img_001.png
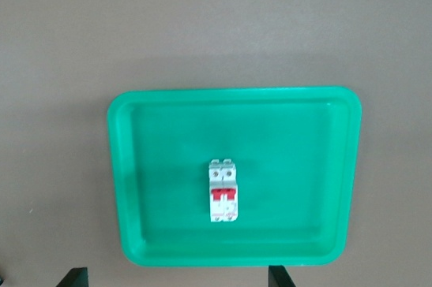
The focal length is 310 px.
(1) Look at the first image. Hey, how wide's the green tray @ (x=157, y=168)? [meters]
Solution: 0.337m
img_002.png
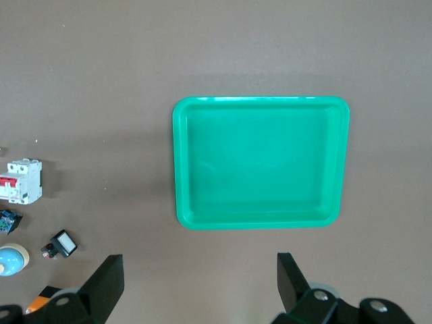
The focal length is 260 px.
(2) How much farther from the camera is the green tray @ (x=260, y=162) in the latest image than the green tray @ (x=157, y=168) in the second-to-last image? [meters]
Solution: 0.080m
